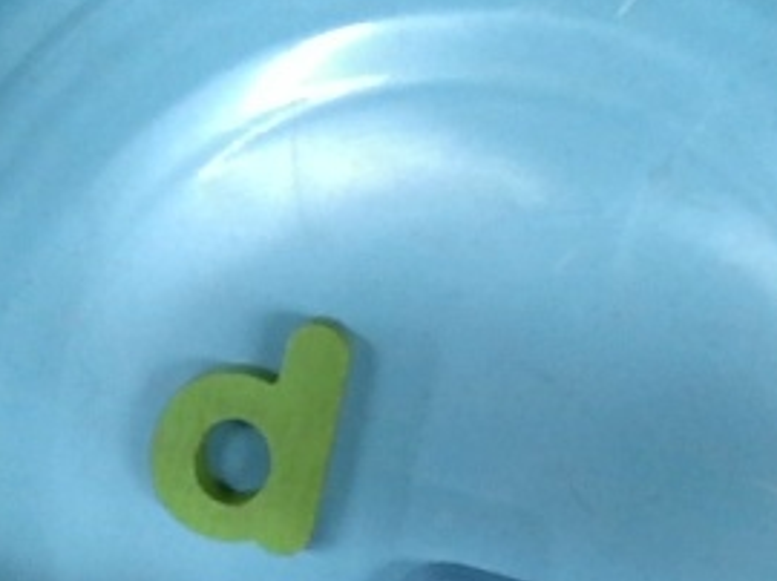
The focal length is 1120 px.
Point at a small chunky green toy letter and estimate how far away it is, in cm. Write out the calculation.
Pixel: (292, 409)
Endpoints: (166, 408), (332, 444)
Span in pixels = √((332 - 166)² + (444 - 408)²) = 170 px
Actual span ≈ 2.3 cm
Depth = focal length × actual span / span in pixels = 1120 × 2.3 / 170 = 15.2 cm
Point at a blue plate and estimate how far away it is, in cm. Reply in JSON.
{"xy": [738, 145], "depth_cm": 14.3}
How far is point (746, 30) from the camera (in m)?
0.14
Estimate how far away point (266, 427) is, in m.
0.15
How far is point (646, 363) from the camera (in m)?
0.15
